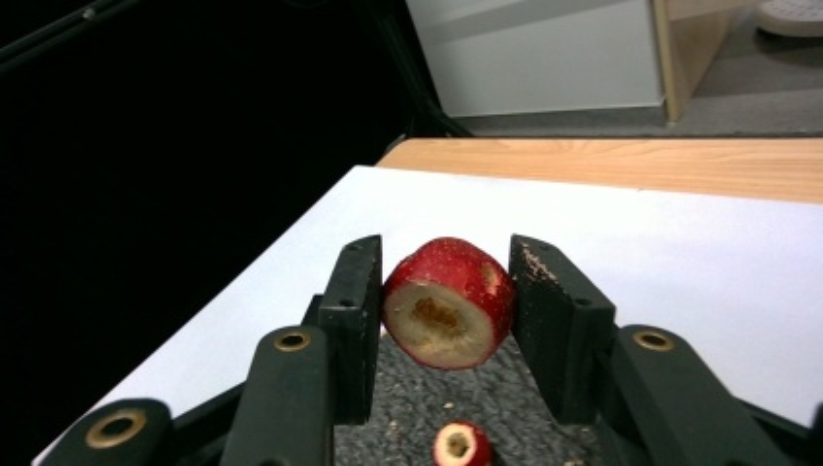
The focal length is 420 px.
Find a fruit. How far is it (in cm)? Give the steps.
Location: (447, 315)
Opposite edges: (404, 260), (495, 350)
Size in the image = √((495 − 404)² + (350 − 260)²) = 128 px
Real size ≈ 2.7 cm
Distance = focal length × real size ÷ size in the image = 420 × 2.7 ÷ 128 = 8.9 cm
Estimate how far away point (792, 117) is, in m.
1.09
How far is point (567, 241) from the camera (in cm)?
33.1
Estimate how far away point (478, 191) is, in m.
0.44
